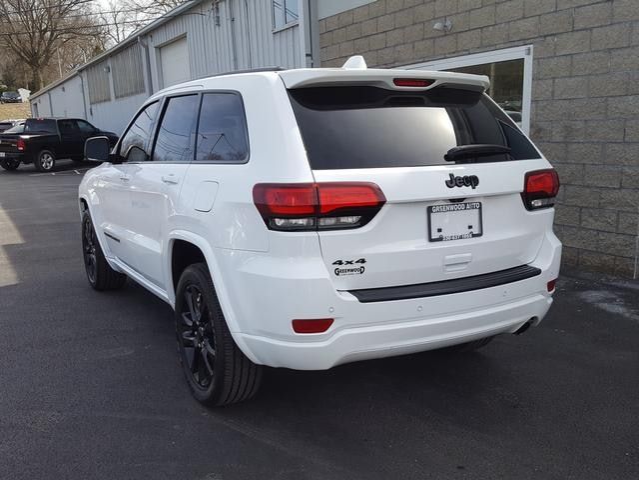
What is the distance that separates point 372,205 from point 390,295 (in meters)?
0.43

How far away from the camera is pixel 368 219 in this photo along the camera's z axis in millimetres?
2727

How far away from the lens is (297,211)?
2637mm

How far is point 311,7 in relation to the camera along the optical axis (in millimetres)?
10117

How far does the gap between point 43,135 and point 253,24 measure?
12.0m

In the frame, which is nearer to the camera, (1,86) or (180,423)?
(180,423)

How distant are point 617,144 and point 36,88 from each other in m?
61.6

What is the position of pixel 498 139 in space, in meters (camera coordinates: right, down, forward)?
(1.00, -0.56, 3.35)

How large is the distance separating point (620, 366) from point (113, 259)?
406 centimetres

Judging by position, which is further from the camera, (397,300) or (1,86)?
(1,86)

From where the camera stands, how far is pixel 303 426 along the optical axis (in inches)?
128

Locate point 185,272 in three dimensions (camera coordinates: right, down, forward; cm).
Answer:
(-77, 19, 344)

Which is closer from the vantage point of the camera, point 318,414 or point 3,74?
point 318,414

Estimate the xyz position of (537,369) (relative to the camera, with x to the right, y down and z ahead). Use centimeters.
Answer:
(143, 85, 394)

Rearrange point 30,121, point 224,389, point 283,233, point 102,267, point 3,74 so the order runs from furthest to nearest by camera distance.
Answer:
point 3,74, point 30,121, point 102,267, point 224,389, point 283,233

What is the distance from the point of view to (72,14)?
5109cm

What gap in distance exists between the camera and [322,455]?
9.69 ft

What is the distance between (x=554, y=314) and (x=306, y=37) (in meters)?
7.00

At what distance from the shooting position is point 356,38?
9.30 m

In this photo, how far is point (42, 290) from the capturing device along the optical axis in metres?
6.11

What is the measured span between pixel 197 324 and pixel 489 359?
199 cm

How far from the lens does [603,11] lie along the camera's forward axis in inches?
226

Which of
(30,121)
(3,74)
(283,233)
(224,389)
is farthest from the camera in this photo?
(3,74)
